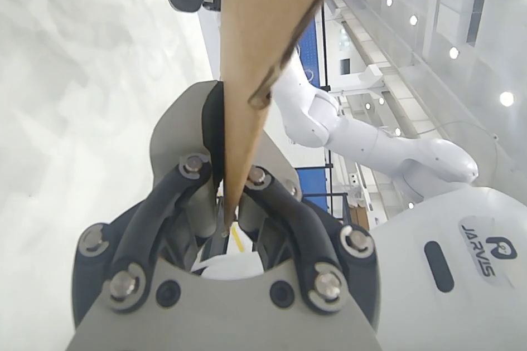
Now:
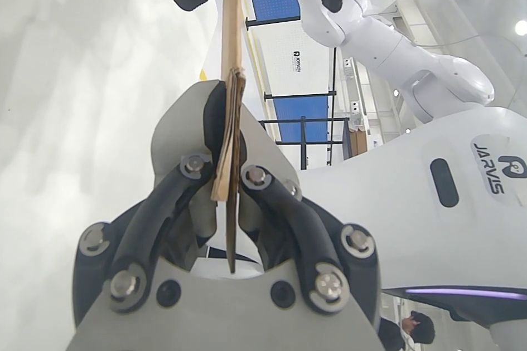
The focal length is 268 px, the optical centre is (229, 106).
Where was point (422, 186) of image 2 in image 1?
[419, 271]
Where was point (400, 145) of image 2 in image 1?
[397, 226]
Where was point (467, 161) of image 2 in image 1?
[457, 243]
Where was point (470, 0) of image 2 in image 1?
[453, 75]
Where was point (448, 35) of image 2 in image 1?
[436, 108]
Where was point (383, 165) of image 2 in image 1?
[380, 248]
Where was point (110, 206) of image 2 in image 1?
hidden
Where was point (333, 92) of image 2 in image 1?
[329, 165]
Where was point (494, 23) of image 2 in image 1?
[479, 95]
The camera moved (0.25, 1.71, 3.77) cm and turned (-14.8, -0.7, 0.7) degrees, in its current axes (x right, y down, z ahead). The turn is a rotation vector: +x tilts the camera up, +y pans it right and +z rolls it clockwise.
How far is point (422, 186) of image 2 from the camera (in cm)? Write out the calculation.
Match in image 1: (419, 271)
Lens distortion: too large to triangulate
Depth ≈ 36.1 cm
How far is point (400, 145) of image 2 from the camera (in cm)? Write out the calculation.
Match in image 1: (397, 226)
Lens distortion: too large to triangulate
Depth ≈ 42.8 cm
